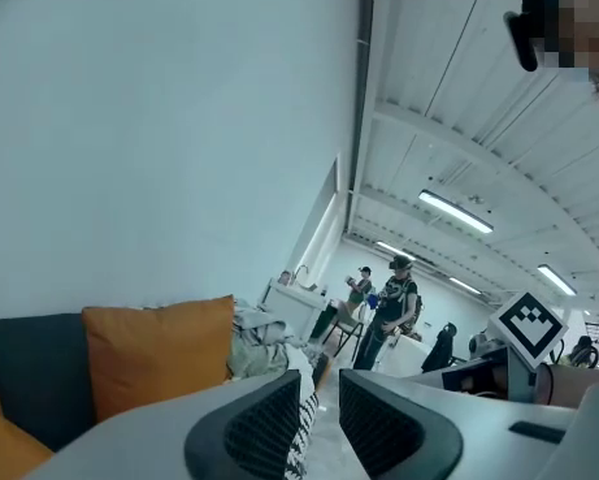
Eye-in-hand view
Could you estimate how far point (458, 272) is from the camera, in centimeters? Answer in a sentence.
The z-distance from the camera to point (458, 272) is 362.2 cm.

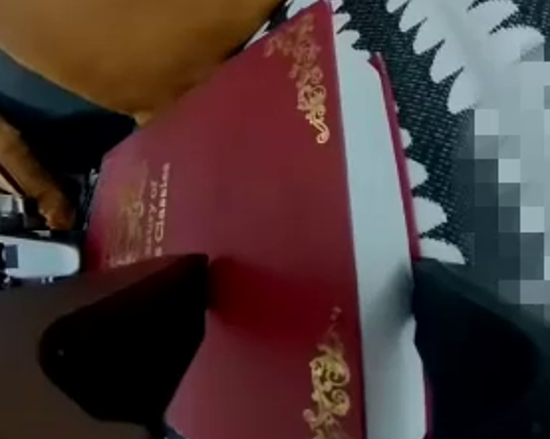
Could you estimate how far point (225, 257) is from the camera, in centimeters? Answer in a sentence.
The z-distance from the camera to point (225, 257) is 10.5 cm.

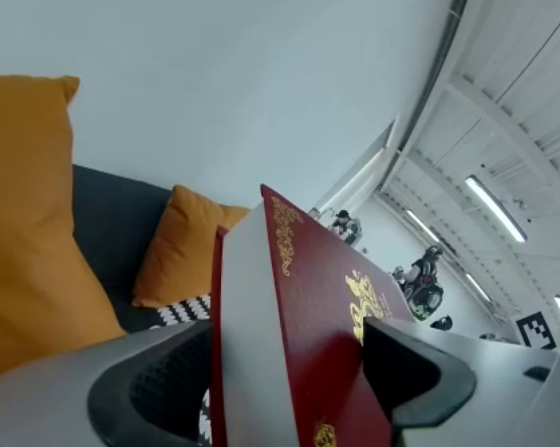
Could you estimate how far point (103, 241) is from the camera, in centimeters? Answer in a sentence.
The z-distance from the camera to point (103, 241) is 41.3 cm.

